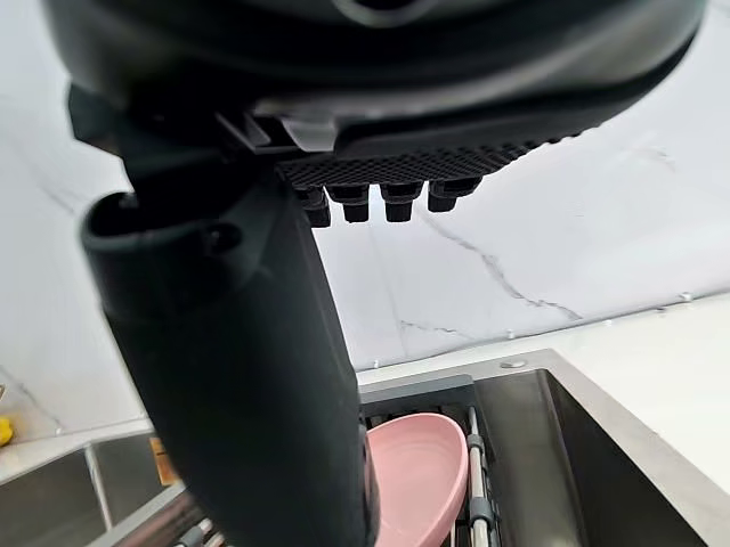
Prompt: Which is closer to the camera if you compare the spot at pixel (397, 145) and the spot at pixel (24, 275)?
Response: The spot at pixel (397, 145).

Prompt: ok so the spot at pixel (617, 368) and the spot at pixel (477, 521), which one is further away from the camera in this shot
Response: The spot at pixel (617, 368).

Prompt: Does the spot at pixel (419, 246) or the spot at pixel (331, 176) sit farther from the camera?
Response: The spot at pixel (419, 246).

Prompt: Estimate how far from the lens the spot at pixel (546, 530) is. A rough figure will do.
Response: 31 cm.

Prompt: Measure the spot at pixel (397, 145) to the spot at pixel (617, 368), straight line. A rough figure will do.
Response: 37 cm.

